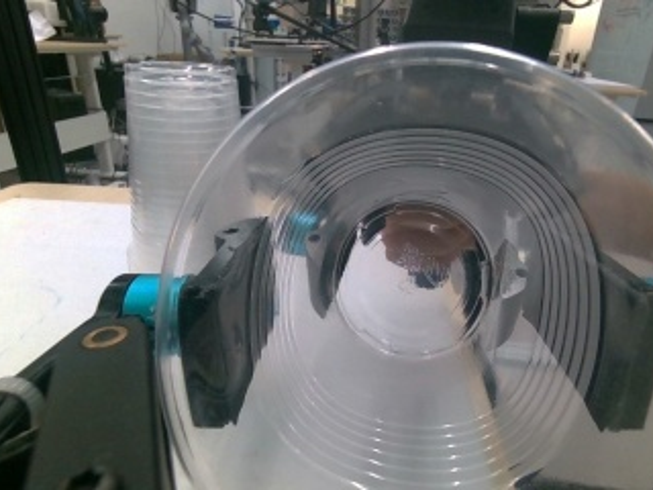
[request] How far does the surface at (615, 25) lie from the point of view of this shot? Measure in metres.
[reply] 3.80 meters
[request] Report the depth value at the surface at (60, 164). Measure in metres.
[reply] 1.28 meters
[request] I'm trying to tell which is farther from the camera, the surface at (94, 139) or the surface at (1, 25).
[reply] The surface at (94, 139)
